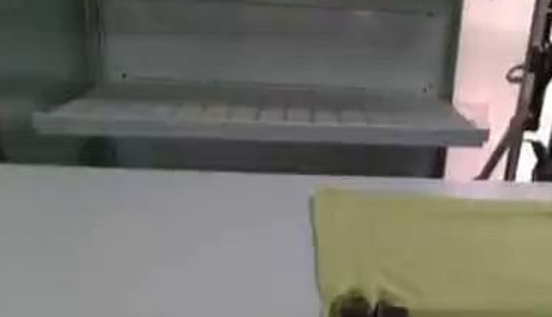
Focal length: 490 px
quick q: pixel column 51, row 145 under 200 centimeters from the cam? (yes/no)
Yes
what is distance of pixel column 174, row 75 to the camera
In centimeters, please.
130.9 centimeters
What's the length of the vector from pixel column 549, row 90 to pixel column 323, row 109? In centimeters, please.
59.4 centimeters
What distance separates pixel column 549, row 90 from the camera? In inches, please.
46.5 inches
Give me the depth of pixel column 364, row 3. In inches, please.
49.0 inches
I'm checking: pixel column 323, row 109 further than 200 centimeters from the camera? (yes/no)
No
